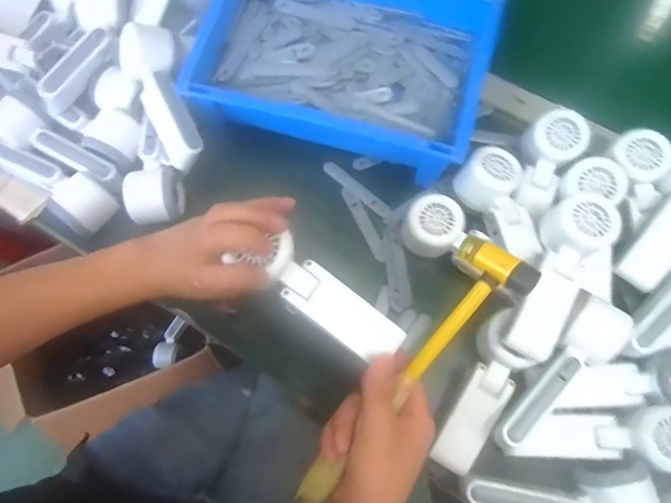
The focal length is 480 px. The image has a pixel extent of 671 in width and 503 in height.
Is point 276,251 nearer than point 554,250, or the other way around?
point 276,251

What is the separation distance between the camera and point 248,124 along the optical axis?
50.7 centimetres

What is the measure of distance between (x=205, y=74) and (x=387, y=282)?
11.78 inches

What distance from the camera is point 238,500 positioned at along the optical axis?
54.1cm

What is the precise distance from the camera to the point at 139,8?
519 mm

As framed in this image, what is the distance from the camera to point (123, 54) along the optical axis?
0.507 m

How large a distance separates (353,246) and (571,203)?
0.215 meters

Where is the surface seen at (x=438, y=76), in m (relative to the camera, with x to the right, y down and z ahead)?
(0.114, -0.195, 0.550)

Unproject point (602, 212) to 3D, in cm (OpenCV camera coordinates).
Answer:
(24.4, -3.5, 45.5)

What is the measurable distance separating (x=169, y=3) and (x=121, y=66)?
0.095 m

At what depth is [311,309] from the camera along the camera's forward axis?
383 millimetres

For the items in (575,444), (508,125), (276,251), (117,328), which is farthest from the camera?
(117,328)

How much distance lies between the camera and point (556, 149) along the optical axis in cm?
52.2

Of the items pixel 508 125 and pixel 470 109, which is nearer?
pixel 470 109

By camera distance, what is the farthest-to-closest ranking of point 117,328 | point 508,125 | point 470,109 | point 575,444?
point 117,328, point 508,125, point 470,109, point 575,444

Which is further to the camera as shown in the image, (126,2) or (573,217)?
(126,2)

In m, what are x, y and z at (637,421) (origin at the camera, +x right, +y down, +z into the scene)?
(0.273, 0.155, 0.445)

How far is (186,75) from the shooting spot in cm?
49.1

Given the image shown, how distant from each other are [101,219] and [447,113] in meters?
0.404

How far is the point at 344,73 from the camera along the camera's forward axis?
0.535 m

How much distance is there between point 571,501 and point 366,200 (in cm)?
34.8

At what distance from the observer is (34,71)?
52.2cm

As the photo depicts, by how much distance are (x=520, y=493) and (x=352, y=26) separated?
0.511 meters
